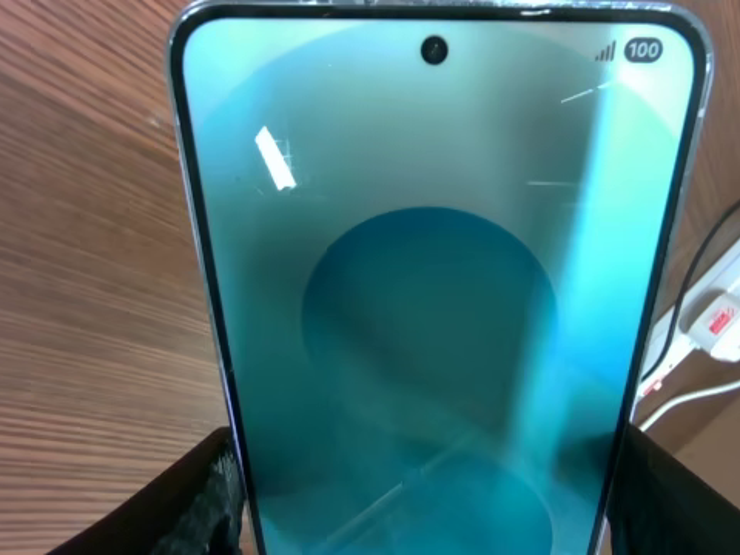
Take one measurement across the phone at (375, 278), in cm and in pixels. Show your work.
Actual size ≈ 6.8 cm
Endpoints: (204, 277), (657, 280)
Size in pixels = sqrt((657 - 204)^2 + (280 - 277)^2) = 453 px
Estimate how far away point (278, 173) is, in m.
0.069
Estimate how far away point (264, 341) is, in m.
0.080
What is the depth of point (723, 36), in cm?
26.0
